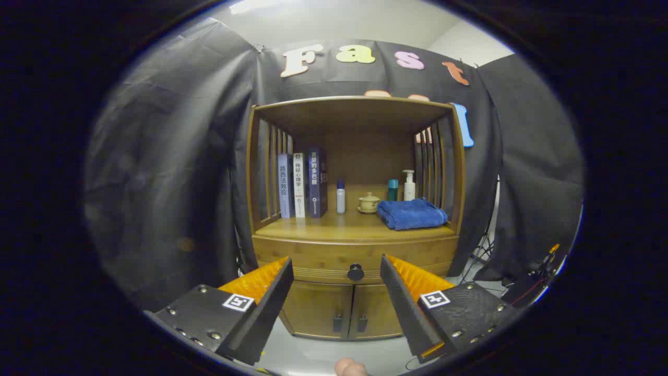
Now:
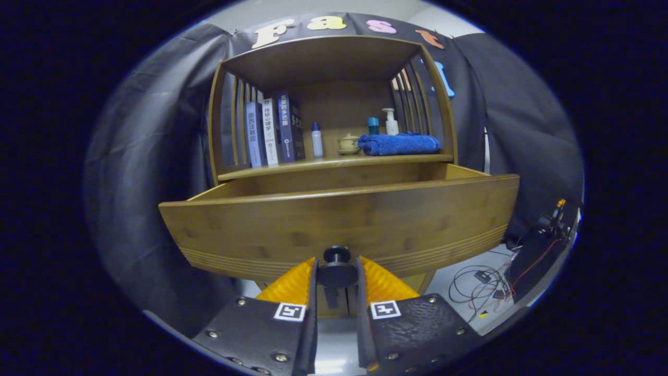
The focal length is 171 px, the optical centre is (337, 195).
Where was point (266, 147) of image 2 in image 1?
[295, 202]
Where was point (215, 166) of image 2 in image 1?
[253, 222]
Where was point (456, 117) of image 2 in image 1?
[470, 172]
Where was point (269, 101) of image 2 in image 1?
[300, 156]
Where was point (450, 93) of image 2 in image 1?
[468, 143]
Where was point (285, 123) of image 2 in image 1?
[314, 182]
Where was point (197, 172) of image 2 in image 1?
[223, 204]
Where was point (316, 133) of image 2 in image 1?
[340, 192]
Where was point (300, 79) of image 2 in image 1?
[329, 130]
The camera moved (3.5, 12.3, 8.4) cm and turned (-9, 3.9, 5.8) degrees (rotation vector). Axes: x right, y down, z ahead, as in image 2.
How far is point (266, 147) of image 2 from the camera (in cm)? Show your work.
In image 1: (295, 202)
Lens distortion: too large to triangulate
Depth by eye ≈ 48.8 cm
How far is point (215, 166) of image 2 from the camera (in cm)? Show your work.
In image 1: (253, 222)
Lens distortion: too large to triangulate
Depth by eye ≈ 31.6 cm
